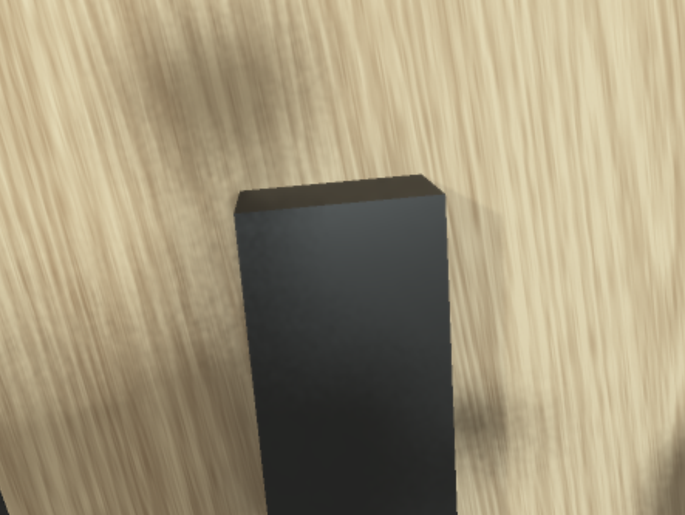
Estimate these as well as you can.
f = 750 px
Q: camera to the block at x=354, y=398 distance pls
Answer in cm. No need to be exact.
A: 19 cm.
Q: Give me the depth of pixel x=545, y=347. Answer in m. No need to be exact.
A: 0.23 m.
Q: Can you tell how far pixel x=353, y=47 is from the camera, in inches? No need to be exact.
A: 8 in.
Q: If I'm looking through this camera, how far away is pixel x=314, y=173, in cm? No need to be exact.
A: 21 cm.
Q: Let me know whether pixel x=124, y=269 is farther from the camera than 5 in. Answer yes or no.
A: Yes.
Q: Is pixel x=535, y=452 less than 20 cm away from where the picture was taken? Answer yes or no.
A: No.
